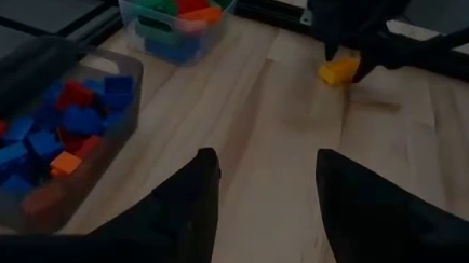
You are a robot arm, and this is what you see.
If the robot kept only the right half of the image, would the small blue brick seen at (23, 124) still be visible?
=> no
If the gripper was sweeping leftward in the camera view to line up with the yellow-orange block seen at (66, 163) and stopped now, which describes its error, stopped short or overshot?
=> stopped short
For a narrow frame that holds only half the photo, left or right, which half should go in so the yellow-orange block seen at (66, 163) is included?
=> left
